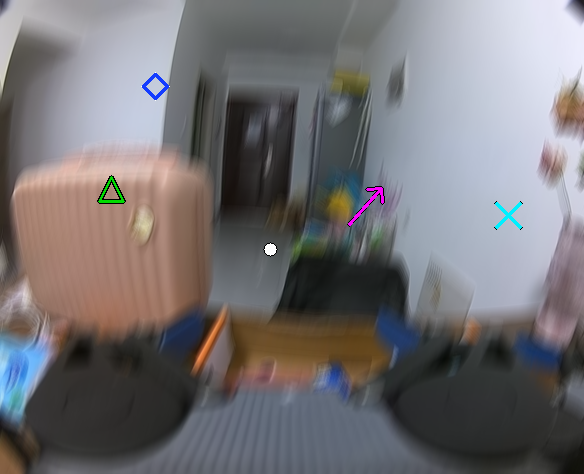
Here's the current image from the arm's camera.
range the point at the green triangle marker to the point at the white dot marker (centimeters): 300.5
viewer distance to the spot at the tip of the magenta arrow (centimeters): 218.6
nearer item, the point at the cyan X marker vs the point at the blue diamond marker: point at the cyan X marker
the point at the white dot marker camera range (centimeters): 324.3
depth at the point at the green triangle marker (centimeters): 24.1
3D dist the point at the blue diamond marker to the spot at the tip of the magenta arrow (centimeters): 227.9
